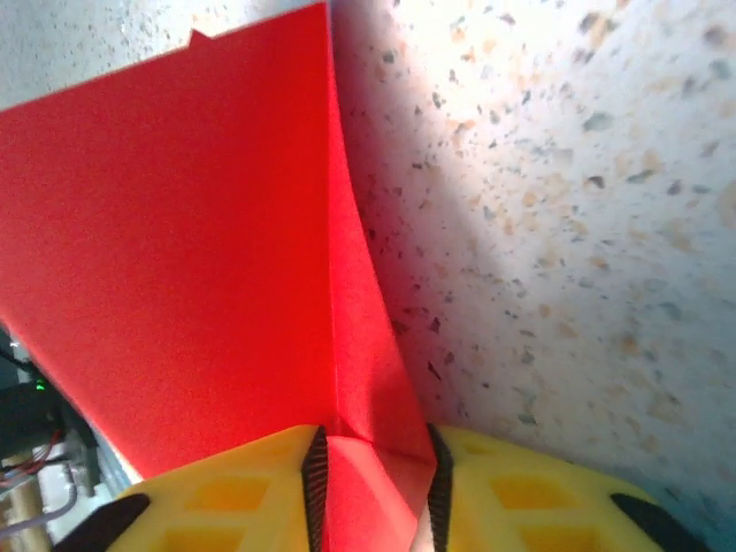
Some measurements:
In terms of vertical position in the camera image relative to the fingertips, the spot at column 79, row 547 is further down.
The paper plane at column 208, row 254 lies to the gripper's left.
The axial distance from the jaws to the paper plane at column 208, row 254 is 20 mm.
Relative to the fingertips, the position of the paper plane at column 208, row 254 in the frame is higher.
